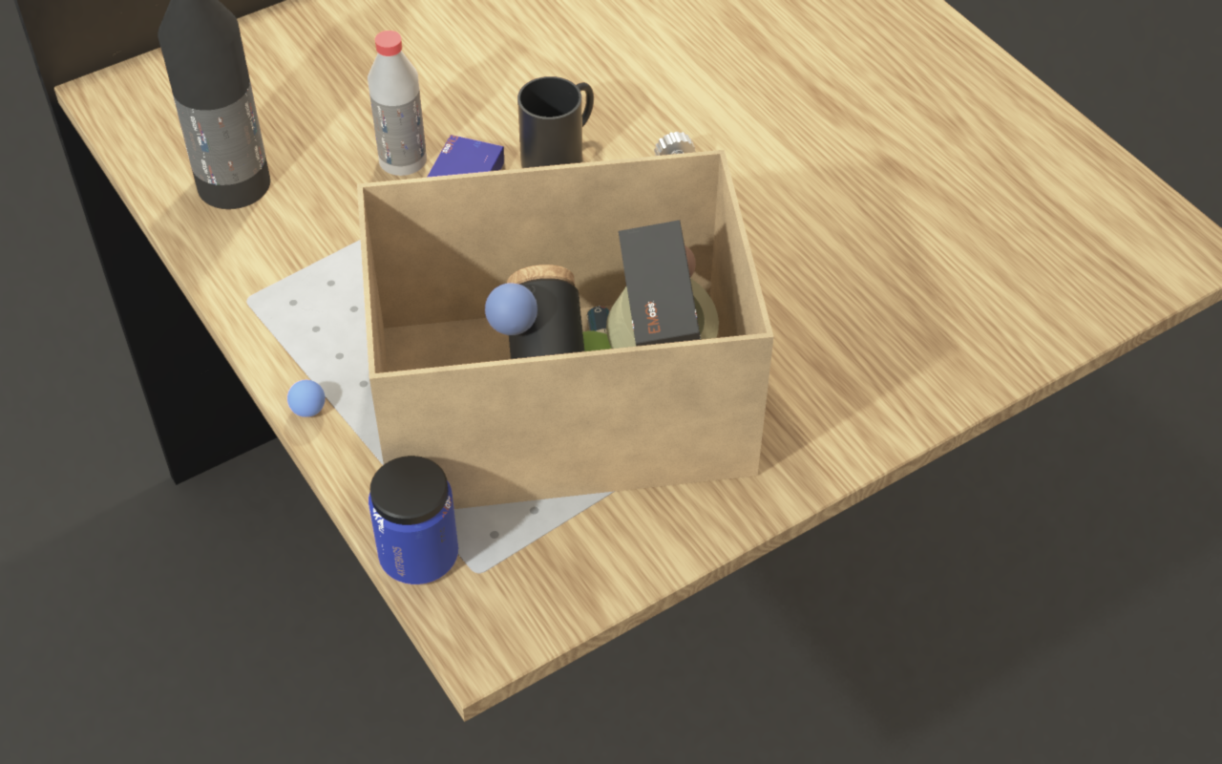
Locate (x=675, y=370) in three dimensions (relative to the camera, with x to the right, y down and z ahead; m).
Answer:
(0.061, -0.011, 1.622)

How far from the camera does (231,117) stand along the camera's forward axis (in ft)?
6.308

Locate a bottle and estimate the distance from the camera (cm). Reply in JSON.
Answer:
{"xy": [396, 108], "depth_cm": 197.9}

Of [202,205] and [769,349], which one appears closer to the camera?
[769,349]

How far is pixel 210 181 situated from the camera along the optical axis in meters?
1.992

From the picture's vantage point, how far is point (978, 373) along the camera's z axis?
1865 millimetres

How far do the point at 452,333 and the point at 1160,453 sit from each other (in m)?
1.476

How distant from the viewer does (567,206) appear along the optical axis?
5.881 feet

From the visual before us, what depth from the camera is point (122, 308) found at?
2.483m

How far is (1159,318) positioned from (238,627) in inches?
57.84

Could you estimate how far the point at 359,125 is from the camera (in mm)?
2118

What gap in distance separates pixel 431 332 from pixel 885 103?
26.42 inches

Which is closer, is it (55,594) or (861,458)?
(861,458)

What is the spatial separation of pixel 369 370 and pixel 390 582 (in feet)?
0.784

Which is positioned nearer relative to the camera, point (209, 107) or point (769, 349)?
point (769, 349)

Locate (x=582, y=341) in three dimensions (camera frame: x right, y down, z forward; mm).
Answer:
(-29, -41, 1736)

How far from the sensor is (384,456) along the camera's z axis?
5.451ft

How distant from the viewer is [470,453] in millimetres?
1677
